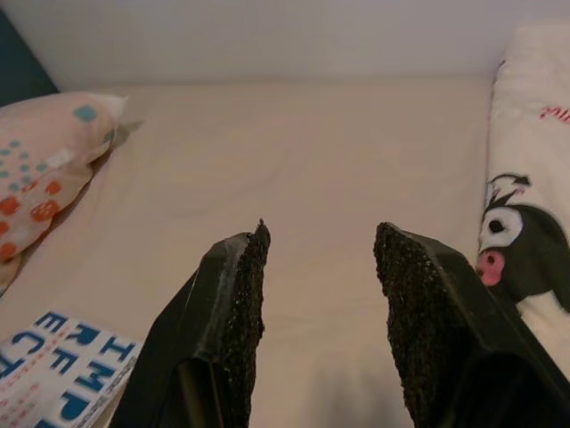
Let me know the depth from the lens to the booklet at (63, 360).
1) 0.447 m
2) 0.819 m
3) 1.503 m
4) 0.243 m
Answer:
1)
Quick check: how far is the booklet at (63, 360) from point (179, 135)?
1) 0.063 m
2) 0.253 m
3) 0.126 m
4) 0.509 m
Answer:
4)
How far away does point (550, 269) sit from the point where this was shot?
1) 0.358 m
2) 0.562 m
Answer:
1)
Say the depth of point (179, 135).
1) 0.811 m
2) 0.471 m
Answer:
1)
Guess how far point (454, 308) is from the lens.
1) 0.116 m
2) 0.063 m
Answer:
2)
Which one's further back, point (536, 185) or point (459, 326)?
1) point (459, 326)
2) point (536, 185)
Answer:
2)
